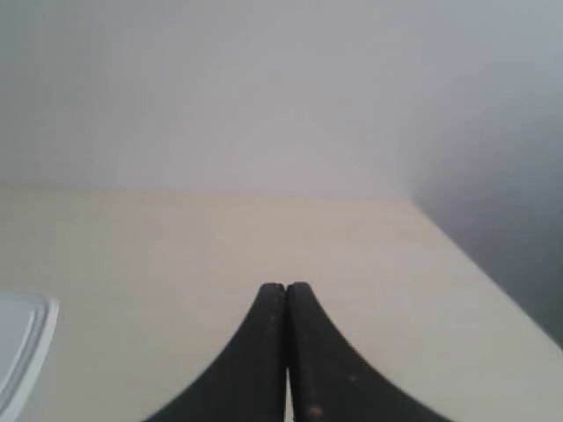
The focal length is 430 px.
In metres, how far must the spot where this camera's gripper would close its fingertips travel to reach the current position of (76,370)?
0.324

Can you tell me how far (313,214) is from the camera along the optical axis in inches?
27.58

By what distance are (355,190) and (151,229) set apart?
36.0 cm

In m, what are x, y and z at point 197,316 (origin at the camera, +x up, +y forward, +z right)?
(-0.126, 0.449, -0.086)

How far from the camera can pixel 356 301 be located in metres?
0.506

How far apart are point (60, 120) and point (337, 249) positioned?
1.434 feet

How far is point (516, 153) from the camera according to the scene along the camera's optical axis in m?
0.792

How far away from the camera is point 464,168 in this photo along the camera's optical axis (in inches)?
30.99

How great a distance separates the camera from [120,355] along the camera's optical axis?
0.389 m

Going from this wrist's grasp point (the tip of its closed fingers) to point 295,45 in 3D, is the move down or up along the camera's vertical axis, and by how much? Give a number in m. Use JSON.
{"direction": "up", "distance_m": 0.253}

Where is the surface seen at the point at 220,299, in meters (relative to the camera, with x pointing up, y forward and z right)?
(-0.116, 0.477, -0.066)

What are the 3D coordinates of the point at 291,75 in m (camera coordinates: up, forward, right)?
(0.180, 0.658, 0.017)

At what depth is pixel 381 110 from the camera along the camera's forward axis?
70.7cm

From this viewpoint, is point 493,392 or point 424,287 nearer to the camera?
point 493,392

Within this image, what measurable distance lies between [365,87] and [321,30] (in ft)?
0.374

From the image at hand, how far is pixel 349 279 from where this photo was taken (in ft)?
1.791

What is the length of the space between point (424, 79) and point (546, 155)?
30.4 centimetres

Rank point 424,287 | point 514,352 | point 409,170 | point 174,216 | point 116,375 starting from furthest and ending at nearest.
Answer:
point 409,170
point 174,216
point 424,287
point 514,352
point 116,375

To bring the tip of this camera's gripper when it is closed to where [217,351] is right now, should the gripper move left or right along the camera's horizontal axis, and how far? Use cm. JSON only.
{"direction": "left", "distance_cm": 6.0}

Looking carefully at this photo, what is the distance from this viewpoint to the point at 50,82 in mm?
603

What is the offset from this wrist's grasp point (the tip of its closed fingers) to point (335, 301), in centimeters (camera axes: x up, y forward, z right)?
(-9.0, 37.9, 6.2)

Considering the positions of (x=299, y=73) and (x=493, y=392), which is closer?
(x=493, y=392)

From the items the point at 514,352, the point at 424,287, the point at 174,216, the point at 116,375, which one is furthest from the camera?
the point at 174,216

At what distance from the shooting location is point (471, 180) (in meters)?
0.801

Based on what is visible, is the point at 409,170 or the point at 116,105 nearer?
the point at 116,105

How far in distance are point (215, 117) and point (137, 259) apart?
0.834 ft

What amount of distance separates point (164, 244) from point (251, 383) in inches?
20.17
